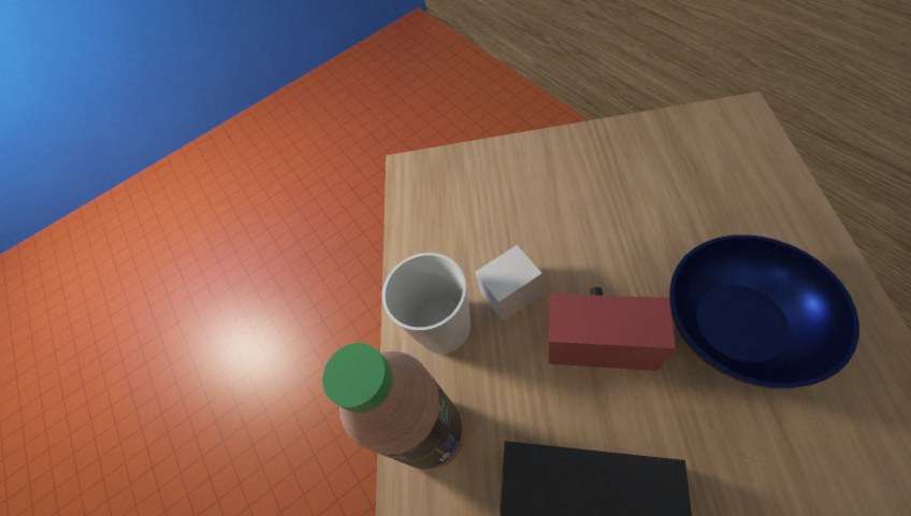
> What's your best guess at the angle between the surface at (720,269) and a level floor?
43°.
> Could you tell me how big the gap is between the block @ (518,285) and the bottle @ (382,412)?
79 mm.
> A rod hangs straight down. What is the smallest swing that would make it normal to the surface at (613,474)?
0°.
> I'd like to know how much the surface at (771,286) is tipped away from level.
36°.
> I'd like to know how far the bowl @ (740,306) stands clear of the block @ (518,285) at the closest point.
94 mm.
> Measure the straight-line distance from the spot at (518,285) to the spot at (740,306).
174 mm.
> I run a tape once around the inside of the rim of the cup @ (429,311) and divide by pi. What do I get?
58 mm.
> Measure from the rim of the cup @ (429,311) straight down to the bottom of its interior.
67 mm.
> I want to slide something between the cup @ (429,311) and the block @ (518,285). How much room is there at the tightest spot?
16 mm.
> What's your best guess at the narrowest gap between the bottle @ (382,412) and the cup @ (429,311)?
28 mm.
